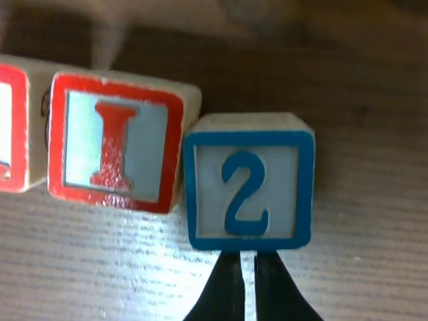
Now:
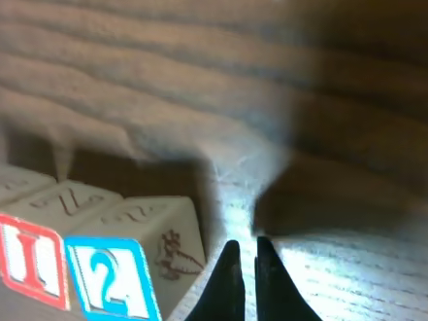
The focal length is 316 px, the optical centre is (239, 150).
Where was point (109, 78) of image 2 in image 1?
out of view
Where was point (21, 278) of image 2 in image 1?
[85, 179]
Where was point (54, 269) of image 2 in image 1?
[159, 152]
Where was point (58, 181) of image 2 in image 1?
[92, 75]
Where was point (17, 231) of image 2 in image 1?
[99, 101]
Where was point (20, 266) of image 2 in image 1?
[88, 158]
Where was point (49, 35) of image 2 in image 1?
out of view
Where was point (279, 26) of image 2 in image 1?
out of view
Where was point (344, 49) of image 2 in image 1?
out of view
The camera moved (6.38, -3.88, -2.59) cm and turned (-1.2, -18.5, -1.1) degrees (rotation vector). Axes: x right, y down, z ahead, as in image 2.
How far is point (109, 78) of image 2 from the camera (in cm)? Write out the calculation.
Same point in image 1: out of view, so can't triangulate
Estimated depth: about 11.0 cm
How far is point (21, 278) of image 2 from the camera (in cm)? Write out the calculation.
Same point in image 1: (85, 179)
Lens distortion: small
With the camera's turn undone = (85, 179) rotated by (1.2, 18.5, 1.1) degrees = (197, 168)
Parallax in x = 197 - 21 = 176 px
Pixels from centre = 197 - 239 = -42 px
Depth = (focal length * move right - pixels from centre * move ahead) / parallax = (316 * 6.38 - (-42) * (-2.59)) / 176 = (2016.08 - 108.78) / 176 = 1907.3 / 176 = 10.8 cm
